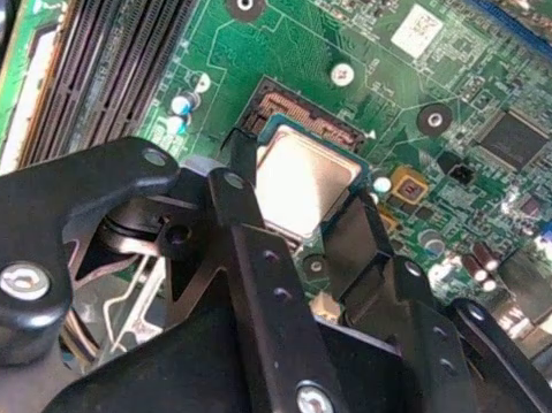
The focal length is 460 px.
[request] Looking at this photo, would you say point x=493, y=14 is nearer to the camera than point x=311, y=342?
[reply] Nope.
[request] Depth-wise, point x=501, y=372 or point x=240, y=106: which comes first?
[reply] Point x=501, y=372.
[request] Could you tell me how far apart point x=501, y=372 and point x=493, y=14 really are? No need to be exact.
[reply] 10 centimetres.
